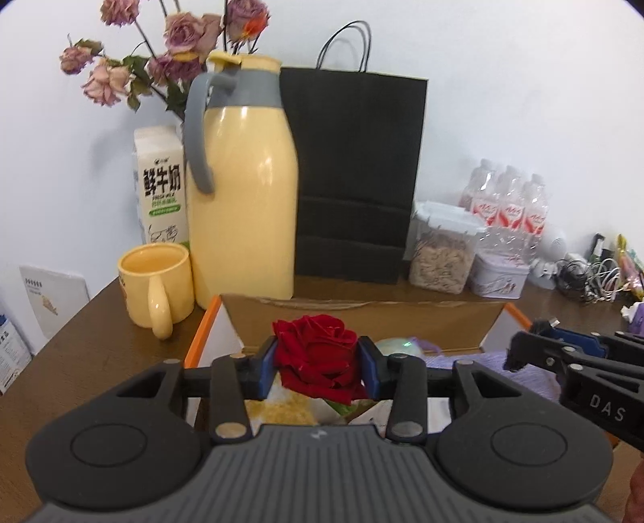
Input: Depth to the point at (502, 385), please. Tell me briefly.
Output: Roughly 73 mm from the viewpoint.
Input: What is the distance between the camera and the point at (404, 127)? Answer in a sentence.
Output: I'd estimate 379 mm.
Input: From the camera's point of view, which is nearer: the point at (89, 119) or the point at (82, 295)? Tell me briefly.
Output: The point at (89, 119), by the look of it.
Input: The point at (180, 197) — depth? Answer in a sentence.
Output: The camera is 411 mm from the point at (180, 197).
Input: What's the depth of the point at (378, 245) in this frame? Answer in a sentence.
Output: It's 459 mm away.
